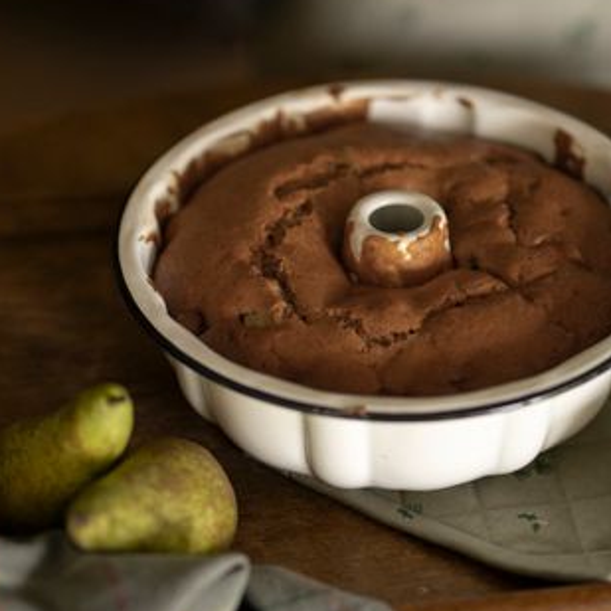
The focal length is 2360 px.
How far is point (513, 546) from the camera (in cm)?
107.7
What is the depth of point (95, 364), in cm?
119.0
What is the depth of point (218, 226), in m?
1.152
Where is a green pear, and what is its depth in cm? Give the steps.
Location: (157, 503)
Opposite edges: (66, 519), (232, 491)
Apparent size = sqrt((232 - 66)**2 + (519 - 491)**2) = 168 px
Actual size ~ 7.3 cm
Depth = focal length * actual size / apparent size = 2360 * 7.3 / 168 = 102.5 cm
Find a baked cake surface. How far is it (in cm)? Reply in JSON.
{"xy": [374, 331], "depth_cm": 109.0}
